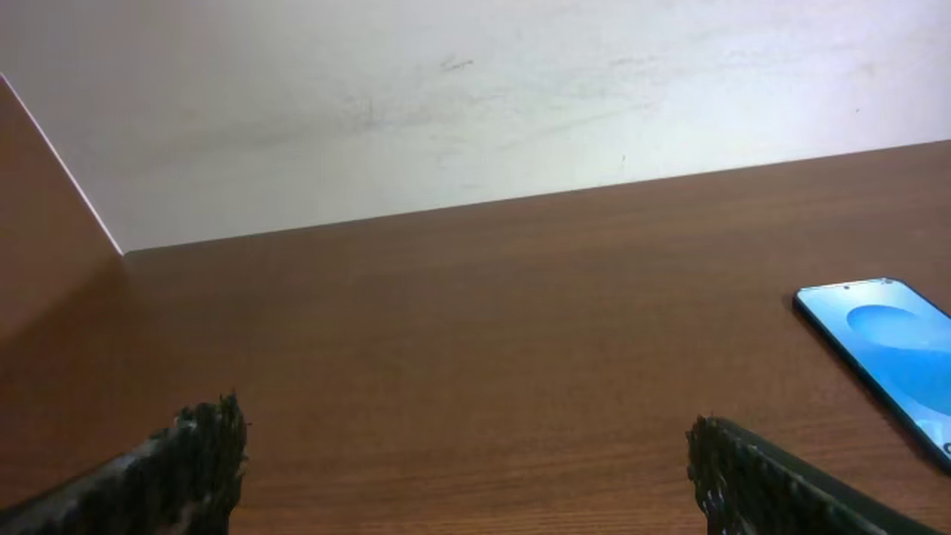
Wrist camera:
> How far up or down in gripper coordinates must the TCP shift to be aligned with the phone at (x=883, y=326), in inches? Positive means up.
-4.1
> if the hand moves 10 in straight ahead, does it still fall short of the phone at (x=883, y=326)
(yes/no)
No.
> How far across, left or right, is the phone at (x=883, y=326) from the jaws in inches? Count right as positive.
10.8
